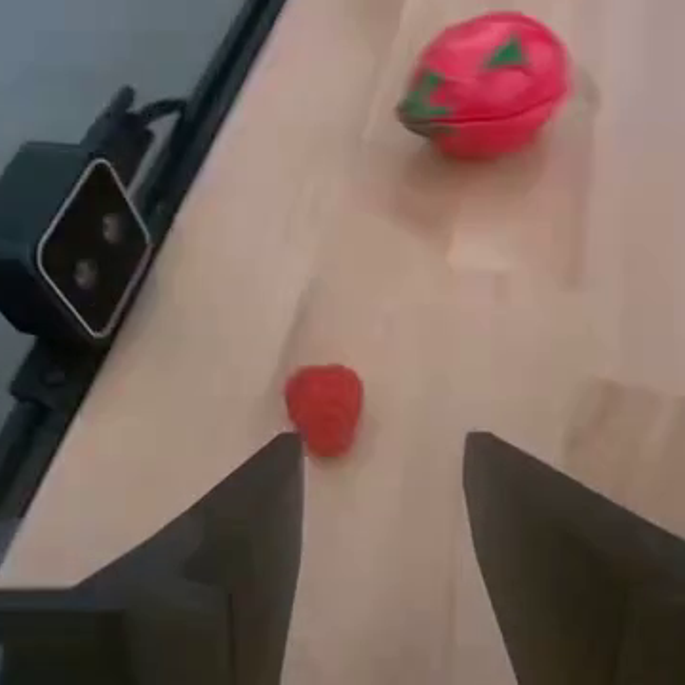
> Left or right of the gripper: the berry at pixel (324, 408)?
Left
